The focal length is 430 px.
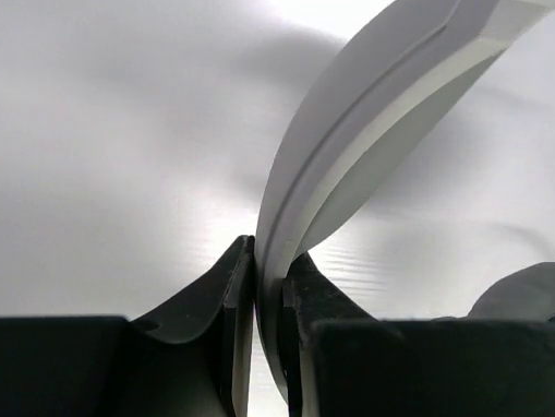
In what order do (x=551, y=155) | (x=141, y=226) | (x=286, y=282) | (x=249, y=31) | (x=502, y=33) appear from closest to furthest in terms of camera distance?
(x=502, y=33) → (x=286, y=282) → (x=249, y=31) → (x=141, y=226) → (x=551, y=155)

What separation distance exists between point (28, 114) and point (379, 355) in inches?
8.71

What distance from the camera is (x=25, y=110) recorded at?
20.4 cm

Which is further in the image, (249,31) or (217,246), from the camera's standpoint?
(217,246)

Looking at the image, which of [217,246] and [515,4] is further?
[217,246]

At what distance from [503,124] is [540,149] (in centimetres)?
3.8

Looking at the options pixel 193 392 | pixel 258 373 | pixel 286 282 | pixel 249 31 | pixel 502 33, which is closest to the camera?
pixel 193 392

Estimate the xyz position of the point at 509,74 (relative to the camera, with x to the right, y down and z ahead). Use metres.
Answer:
(0.144, -0.083, 0.258)

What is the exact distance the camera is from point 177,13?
0.205 m

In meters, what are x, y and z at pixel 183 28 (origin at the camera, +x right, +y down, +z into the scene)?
(-0.046, -0.088, 0.208)

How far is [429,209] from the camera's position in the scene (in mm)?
277

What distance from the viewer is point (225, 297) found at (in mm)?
90

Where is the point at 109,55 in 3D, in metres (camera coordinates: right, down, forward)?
(-0.081, -0.074, 0.204)

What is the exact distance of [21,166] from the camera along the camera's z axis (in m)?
0.212

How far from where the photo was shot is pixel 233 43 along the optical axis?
0.706 feet

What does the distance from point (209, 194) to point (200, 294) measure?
0.496 ft

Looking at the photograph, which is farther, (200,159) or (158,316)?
(200,159)

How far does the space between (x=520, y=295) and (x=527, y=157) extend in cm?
13.2

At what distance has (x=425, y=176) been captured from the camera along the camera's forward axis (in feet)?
0.880

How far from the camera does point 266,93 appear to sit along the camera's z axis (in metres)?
0.228

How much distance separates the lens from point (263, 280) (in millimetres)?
109

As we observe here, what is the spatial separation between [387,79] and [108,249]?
196 millimetres

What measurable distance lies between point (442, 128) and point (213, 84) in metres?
0.141
